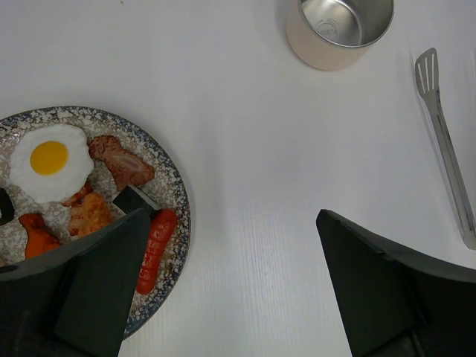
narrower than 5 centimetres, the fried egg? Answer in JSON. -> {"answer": false}
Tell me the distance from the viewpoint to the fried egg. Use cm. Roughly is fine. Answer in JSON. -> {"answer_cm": 31}
